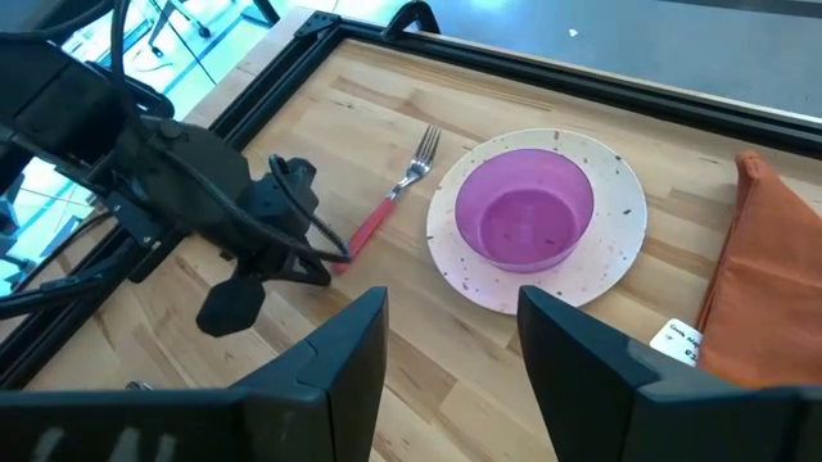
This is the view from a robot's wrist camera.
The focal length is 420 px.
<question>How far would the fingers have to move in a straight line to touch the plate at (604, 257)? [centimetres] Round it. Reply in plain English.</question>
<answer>The gap from the gripper tips to the plate at (604, 257) is around 31 centimetres.</answer>
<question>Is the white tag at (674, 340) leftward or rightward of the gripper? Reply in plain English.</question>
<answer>For alignment with the white tag at (674, 340), the direction of travel is right.</answer>
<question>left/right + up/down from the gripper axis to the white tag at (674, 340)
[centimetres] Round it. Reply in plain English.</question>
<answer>The sideways and vertical offset from the gripper's axis to the white tag at (674, 340) is 19 centimetres right and 13 centimetres down.</answer>
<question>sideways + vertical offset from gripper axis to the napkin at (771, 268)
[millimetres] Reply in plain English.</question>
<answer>The in-plane displacement from the gripper axis to the napkin at (771, 268) amounts to 260 millimetres right and 80 millimetres down.</answer>
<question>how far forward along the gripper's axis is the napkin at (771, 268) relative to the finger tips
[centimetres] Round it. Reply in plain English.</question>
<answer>Moving straight along its axis, the tool tip reaches the level of the napkin at (771, 268) after 19 centimetres.</answer>
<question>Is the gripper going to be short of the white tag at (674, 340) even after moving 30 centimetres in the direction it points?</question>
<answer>No.</answer>
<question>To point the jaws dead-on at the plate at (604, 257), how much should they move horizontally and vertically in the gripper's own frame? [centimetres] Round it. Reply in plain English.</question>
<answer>The alignment correction needed for the plate at (604, 257) in the gripper's own frame is 16 centimetres right and 9 centimetres down.</answer>
